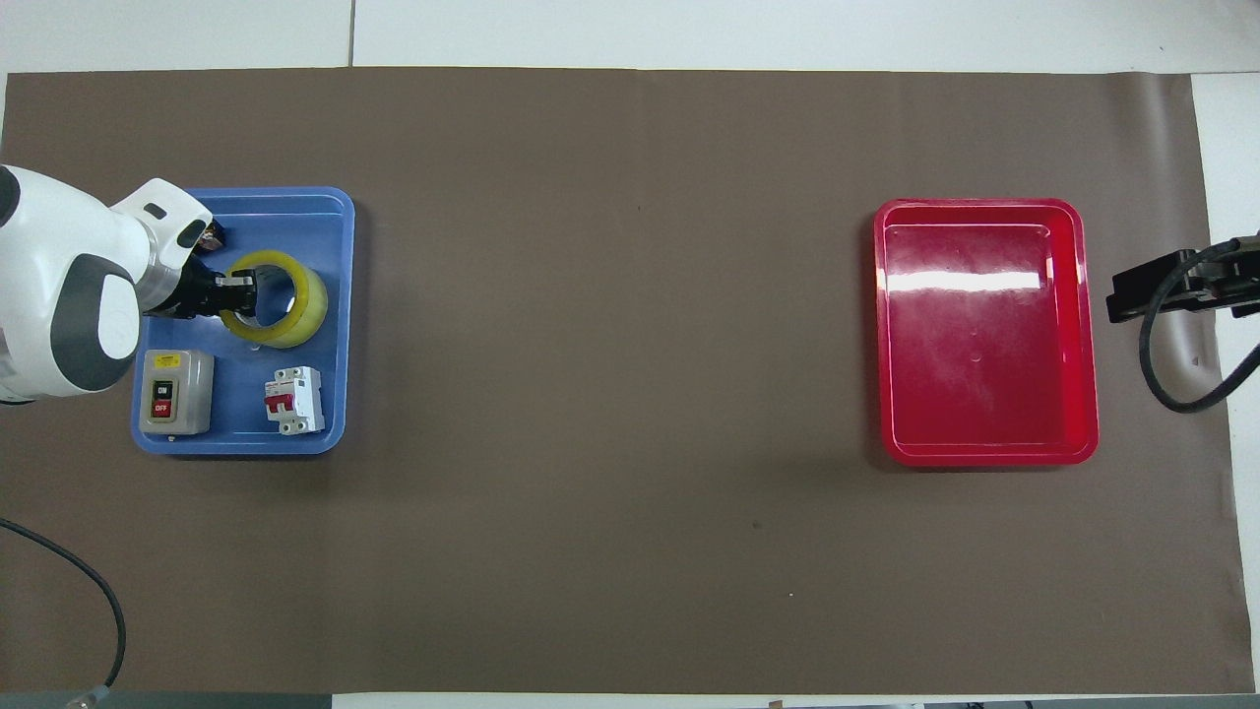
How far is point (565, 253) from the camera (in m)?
0.876
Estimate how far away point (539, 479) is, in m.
0.842
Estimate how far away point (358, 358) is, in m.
0.845
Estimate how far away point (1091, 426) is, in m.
0.818
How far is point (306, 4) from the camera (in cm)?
91.5
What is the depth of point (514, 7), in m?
0.916
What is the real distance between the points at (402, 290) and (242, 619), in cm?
44.2
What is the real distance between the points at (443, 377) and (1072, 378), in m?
0.787
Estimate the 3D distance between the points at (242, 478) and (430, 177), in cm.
44.8
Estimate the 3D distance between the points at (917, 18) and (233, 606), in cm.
115.7
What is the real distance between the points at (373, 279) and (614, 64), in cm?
42.8
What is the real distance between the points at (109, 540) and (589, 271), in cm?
68.1
